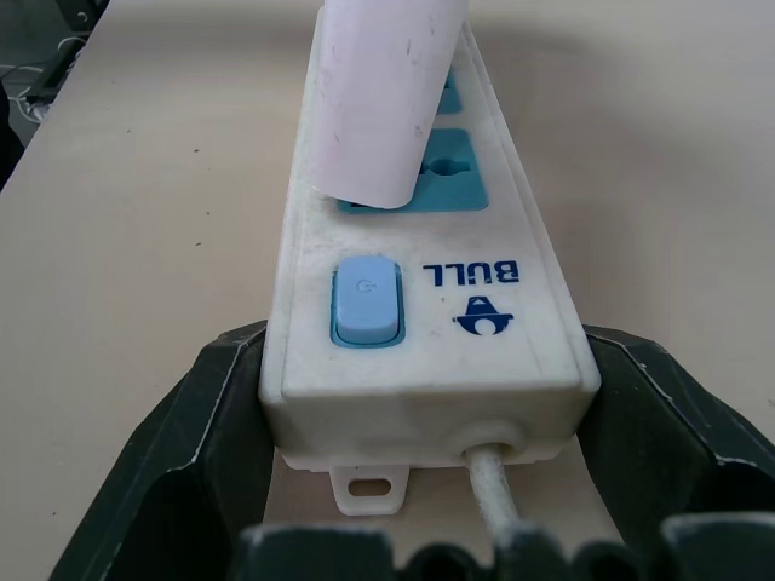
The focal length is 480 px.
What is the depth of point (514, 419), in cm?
7.8
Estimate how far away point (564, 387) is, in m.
0.074
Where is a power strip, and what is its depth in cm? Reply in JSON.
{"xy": [426, 339], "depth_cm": 7.9}
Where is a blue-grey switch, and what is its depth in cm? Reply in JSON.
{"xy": [367, 285], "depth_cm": 8.3}
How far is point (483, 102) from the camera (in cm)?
12.7
